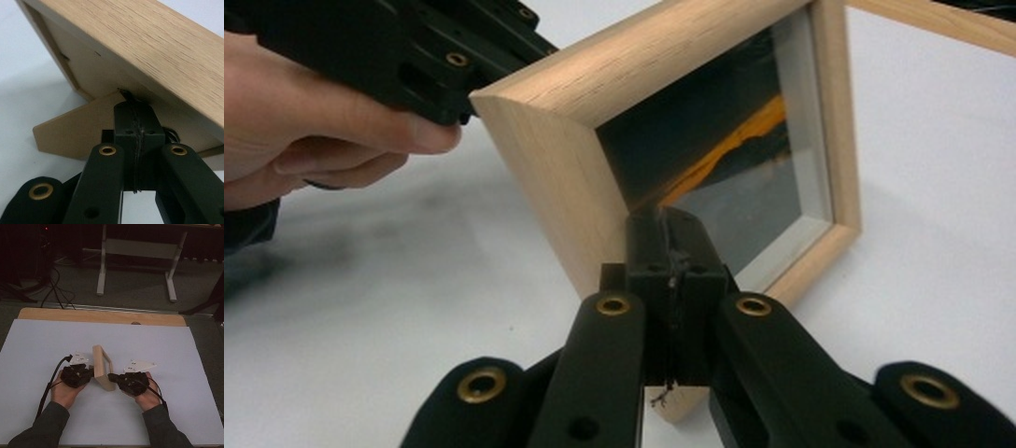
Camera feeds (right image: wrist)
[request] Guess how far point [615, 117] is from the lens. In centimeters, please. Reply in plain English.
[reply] Seen from the camera, point [615, 117] lies at a depth of 9.5cm.
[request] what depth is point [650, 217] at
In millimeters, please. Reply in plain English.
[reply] Along the camera's viewing axis, point [650, 217] is 106mm out.
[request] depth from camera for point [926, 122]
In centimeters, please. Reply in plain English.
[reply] From where the picture was taken, point [926, 122] is about 23.8cm away.
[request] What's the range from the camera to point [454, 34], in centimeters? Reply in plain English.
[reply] The distance from the camera to point [454, 34] is 12.1cm.
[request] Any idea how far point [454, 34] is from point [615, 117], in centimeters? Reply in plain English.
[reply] Taking depth into account, point [454, 34] and point [615, 117] are 6.4cm apart.
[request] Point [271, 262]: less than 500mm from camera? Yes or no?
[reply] Yes
